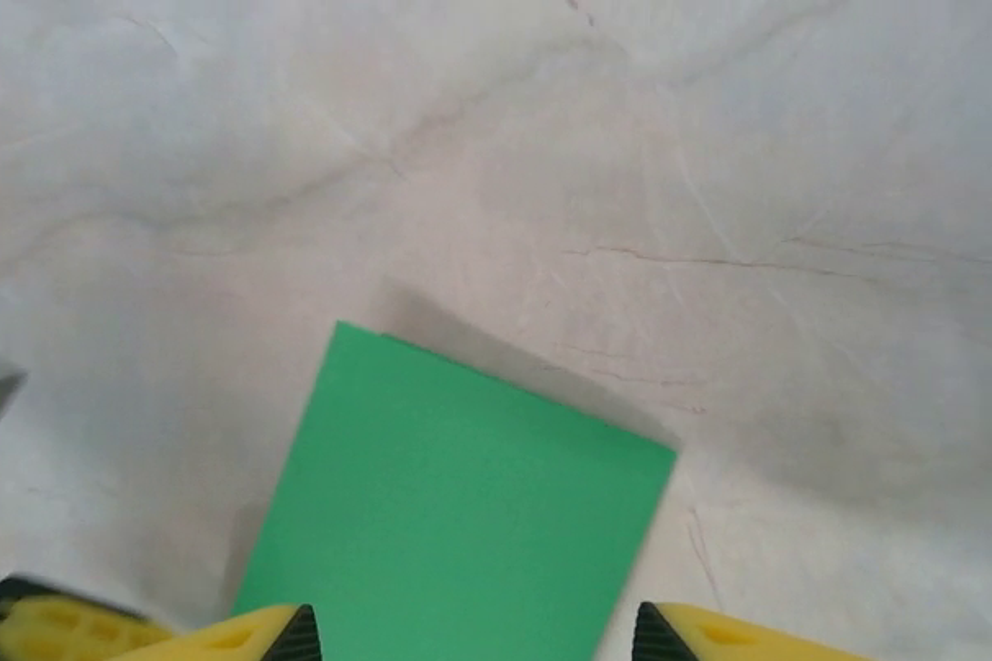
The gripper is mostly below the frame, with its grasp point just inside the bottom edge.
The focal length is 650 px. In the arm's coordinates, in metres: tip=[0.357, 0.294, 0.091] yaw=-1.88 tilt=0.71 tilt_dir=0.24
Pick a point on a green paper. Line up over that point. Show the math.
Green paper: at (457, 522)
Spot straight below the gripper: (601, 569)
Error right in the image ≈ -0.041 m
Error up in the image ≈ 0.011 m
Image right, in the arm's axes = (cos(yaw), sin(yaw)) = (cos(-1.88), sin(-1.88)) = (-0.304, -0.953)
Image up, in the arm's axes = (-sin(yaw), cos(yaw)) = (0.953, -0.304)
Move = error right × image right + error up × image up = -0.041 × (-0.304, -0.953) + 0.011 × (0.953, -0.304) = (0.023, 0.036) m
Target = tip + move = (0.357, 0.294) + (0.023, 0.036) = (0.380, 0.330) m
Distance to move = √(0.023² + 0.036²) = 0.043 m
Lined up to begin with (within 0.02 m)? 0.043 ≥ 0.02, so no
